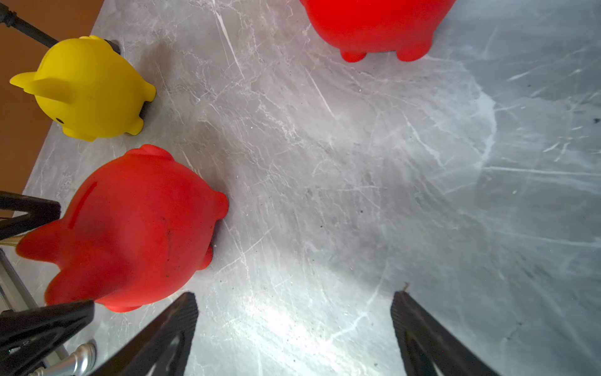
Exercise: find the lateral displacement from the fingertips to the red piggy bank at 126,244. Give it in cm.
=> 11.4 cm to the left
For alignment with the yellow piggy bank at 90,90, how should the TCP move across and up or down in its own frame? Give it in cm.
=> 24.2 cm to the left / 6.8 cm up
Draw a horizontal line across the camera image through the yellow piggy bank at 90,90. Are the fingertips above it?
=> no
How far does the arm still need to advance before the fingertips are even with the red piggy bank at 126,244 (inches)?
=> 1.8 in
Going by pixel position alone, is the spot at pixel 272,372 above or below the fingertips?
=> below
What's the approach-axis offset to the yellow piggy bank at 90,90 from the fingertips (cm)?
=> 20.3 cm
